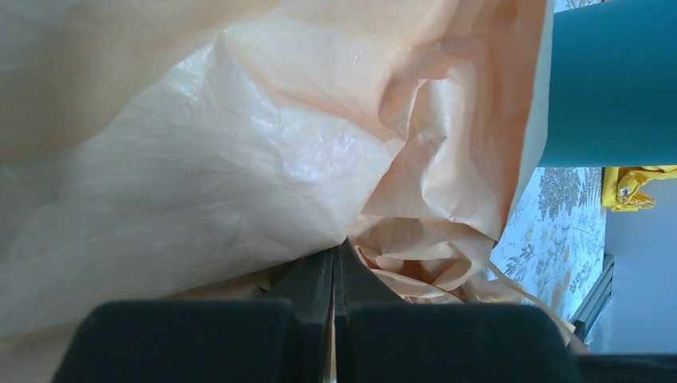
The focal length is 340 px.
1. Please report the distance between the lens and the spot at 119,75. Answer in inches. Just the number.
2.9
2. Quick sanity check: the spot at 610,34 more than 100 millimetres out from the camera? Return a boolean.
True
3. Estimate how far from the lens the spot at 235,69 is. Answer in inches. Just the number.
3.1
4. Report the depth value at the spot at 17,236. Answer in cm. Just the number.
7.1
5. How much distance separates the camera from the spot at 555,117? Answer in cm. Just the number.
19.5
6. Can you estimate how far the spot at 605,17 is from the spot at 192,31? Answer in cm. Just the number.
20.9
